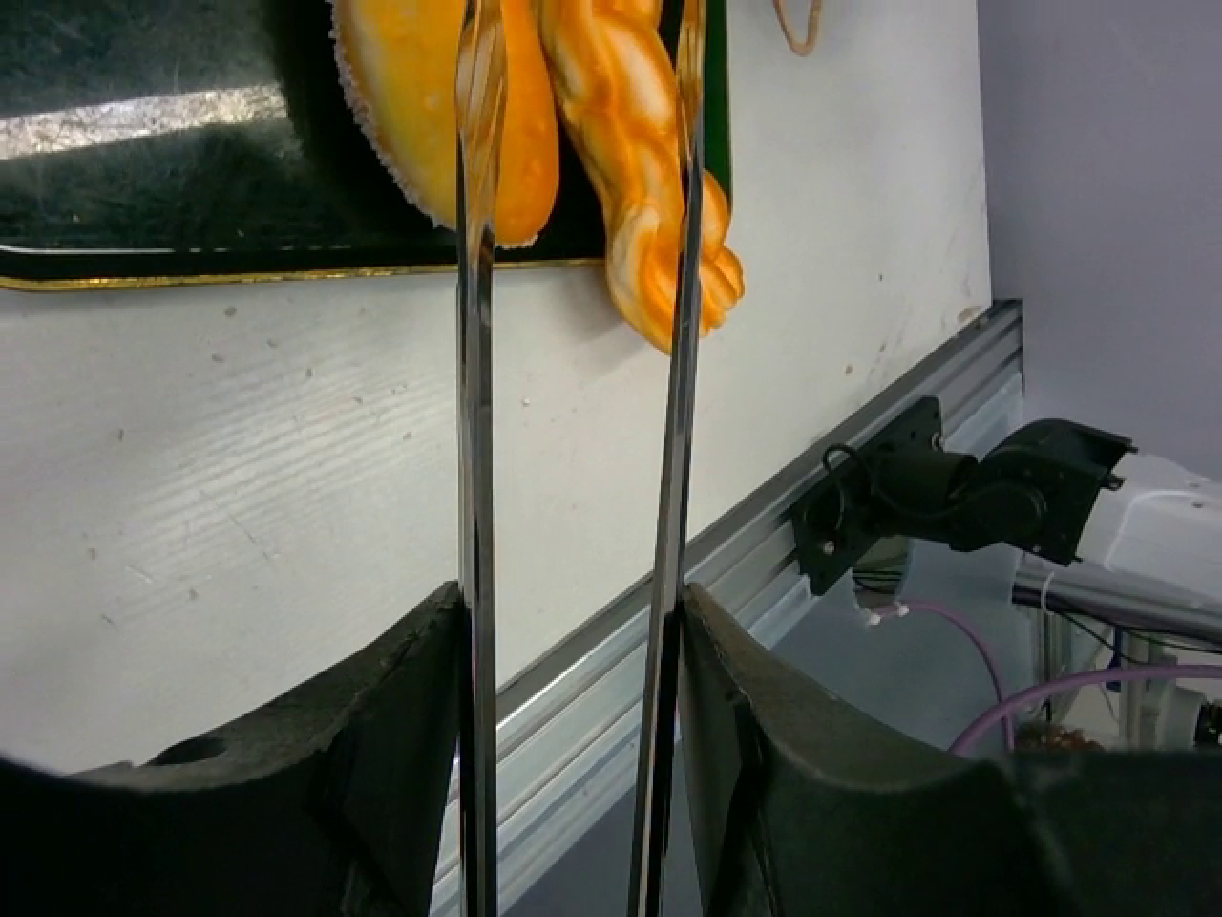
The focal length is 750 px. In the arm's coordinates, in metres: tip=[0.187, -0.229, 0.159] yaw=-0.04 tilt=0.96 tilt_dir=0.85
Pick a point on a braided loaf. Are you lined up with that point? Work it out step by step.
Braided loaf: pixel (613, 75)
Going straight down, the gripper lands at: (294, 482)
Error right in the picture ≈ 0.116 m
Error up in the picture ≈ 0.154 m
Picture right, in the arm's axes = (cos(yaw), sin(yaw)) = (cos(-0.04), sin(-0.04)) = (0.999, -0.040)
Picture up, in the arm's axes = (-sin(yaw), cos(yaw)) = (0.040, 0.999)
Move = error right * picture right + error up * picture up = 0.116 * (0.999, -0.040) + 0.154 * (0.040, 0.999) = (0.122, 0.149) m
New position = tip + move = (0.187, -0.229) + (0.122, 0.149) = (0.309, -0.080) m
Distance to move = sqrt(0.122^2 + 0.149^2) = 0.193 m
Lined up (within 0.02 m)? 0.193 >= 0.02, so no
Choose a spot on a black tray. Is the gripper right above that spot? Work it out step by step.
Black tray: pixel (273, 195)
Going straight down, the gripper lands at: (294, 482)
Error right in the picture ≈ -0.003 m
Error up in the picture ≈ 0.096 m
Picture right, in the arm's axes = (cos(yaw), sin(yaw)) = (cos(-0.04), sin(-0.04)) = (0.999, -0.040)
Picture up, in the arm's axes = (-sin(yaw), cos(yaw)) = (0.040, 0.999)
Move = error right * picture right + error up * picture up = -0.003 * (0.999, -0.040) + 0.096 * (0.040, 0.999) = (0.001, 0.096) m
New position = tip + move = (0.187, -0.229) + (0.001, 0.096) = (0.188, -0.133) m
Distance to move = sqrt(0.001^2 + 0.096^2) = 0.096 m
Lined up (within 0.02 m)? 0.096 >= 0.02, so no
